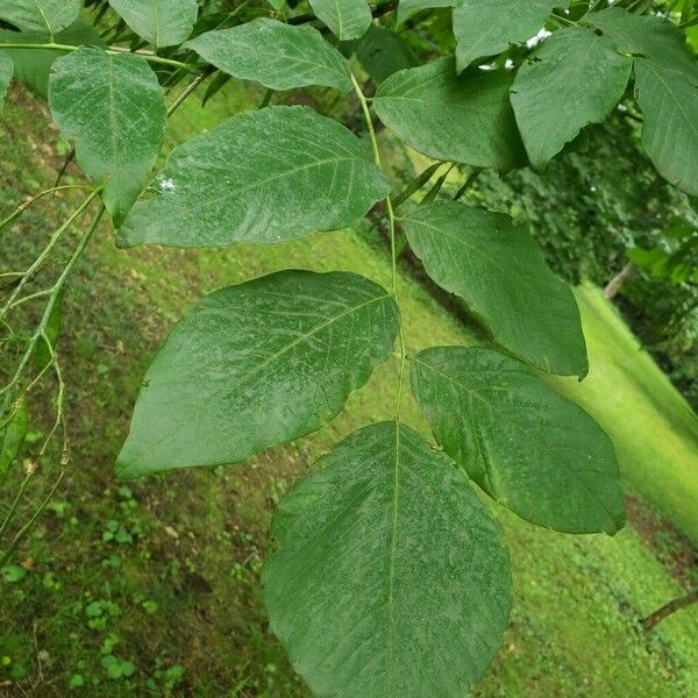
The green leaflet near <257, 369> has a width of 5.2 centimetres.
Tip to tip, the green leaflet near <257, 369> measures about 10.0 centimetres.
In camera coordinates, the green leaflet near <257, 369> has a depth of 36.2 centimetres.
